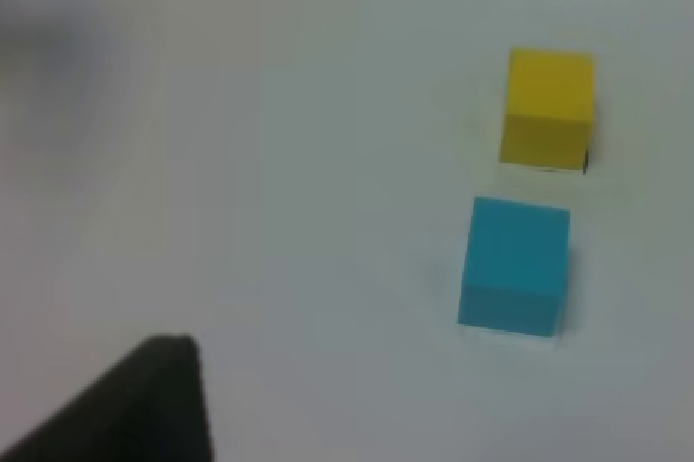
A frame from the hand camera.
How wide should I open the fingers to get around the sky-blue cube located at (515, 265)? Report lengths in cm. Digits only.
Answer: 4.0
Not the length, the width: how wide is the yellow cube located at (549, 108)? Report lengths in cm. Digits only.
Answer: 4.1
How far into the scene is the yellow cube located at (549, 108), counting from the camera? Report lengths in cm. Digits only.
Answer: 41.2
